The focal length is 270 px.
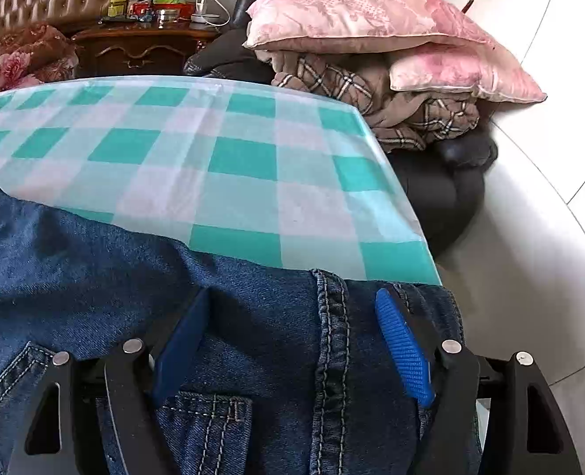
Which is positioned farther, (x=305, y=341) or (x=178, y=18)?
(x=178, y=18)

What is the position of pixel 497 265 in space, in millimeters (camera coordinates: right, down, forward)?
(625, 94, 658)

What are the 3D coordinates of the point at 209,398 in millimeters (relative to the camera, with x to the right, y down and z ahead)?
(-31, 61, 87)

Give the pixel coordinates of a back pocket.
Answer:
(20,377)

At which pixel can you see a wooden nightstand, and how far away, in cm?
[144, 46], 66.4 cm

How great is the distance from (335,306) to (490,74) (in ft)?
2.42

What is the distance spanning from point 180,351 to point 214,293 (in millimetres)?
38

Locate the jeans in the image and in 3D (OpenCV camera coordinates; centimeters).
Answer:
(73,267), at (-10.7, 1.6, 10.1)

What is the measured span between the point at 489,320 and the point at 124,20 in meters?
1.72

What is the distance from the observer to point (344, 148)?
0.28 m

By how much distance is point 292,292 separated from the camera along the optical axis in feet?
0.39

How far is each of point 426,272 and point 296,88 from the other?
1.431ft

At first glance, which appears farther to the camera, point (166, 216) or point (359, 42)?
point (359, 42)

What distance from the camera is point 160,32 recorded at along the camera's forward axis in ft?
2.13

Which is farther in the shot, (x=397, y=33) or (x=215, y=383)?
(x=397, y=33)

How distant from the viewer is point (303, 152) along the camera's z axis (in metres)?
0.25

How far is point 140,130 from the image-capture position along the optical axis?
21.8 cm

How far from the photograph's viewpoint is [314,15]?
0.40 m

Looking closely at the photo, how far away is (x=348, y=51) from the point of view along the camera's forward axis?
46.7cm

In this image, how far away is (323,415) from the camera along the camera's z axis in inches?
3.47

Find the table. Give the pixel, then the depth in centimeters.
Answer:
[228,161], 21.6 centimeters
